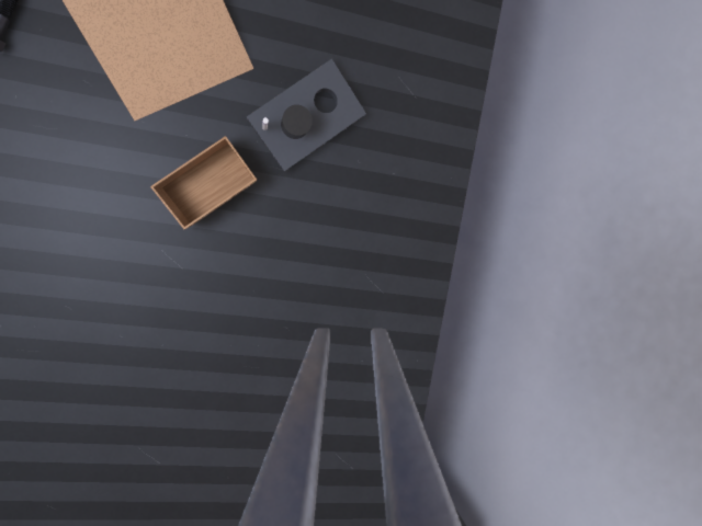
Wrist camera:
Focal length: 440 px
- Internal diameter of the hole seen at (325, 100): 1.0 inches
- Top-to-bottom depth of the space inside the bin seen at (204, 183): 1.6 inches
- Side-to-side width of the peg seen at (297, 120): 1.1 inches
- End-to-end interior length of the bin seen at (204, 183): 3.2 inches
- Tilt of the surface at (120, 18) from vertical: 77 degrees
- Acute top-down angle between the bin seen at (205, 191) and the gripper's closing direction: 35 degrees
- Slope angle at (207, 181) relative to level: 0 degrees
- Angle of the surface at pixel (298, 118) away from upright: 90 degrees
